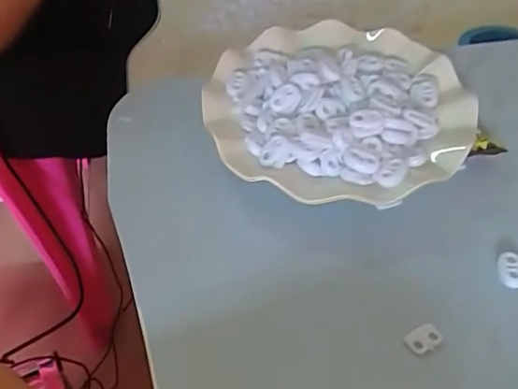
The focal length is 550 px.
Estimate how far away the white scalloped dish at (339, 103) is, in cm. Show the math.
Opposite edges: (202, 106), (478, 120)
Actual size: about 18.7 cm
Size in pixels = sqrt((478 - 202)^2 + (120 - 106)^2) = 276 px
Depth = focal length * actual size / size in pixels = 550 * 18.7 / 276 = 37.3 cm
